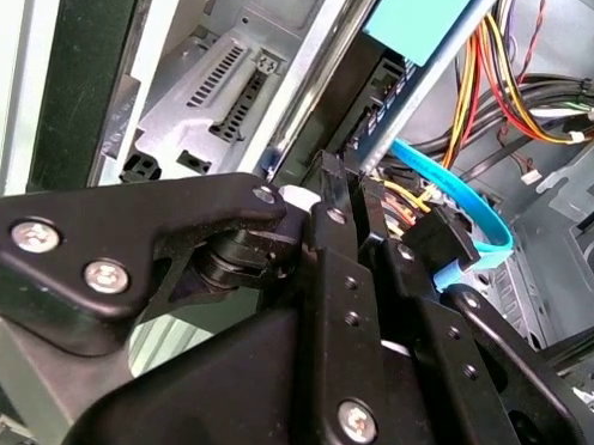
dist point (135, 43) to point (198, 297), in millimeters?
73 millimeters
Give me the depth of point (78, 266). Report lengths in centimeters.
6.9 centimeters
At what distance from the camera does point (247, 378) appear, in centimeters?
7.1 centimeters
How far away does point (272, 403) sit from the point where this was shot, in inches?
2.7 inches
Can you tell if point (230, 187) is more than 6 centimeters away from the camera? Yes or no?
yes
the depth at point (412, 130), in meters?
0.307 meters
